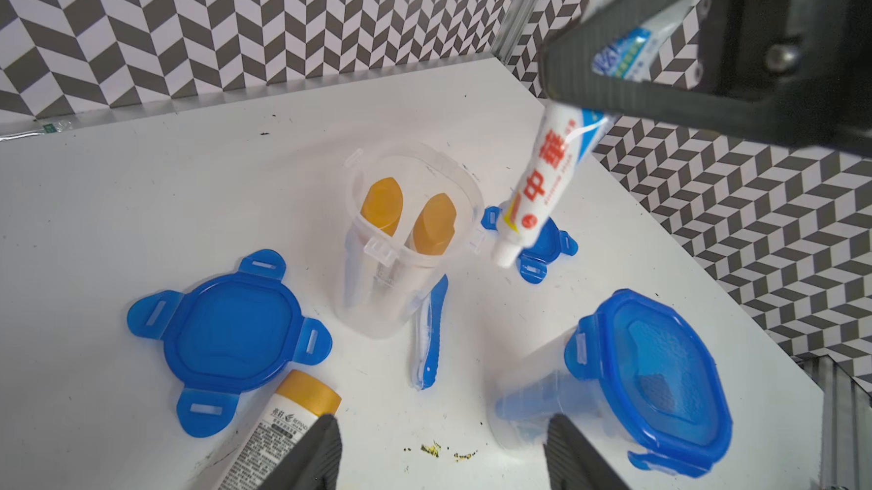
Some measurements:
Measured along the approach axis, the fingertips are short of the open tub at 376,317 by 134 mm.
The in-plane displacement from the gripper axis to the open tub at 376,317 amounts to 39 mm left and 77 mm down.
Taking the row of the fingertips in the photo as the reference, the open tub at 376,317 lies above it.
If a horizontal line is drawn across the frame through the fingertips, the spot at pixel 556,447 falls below it.
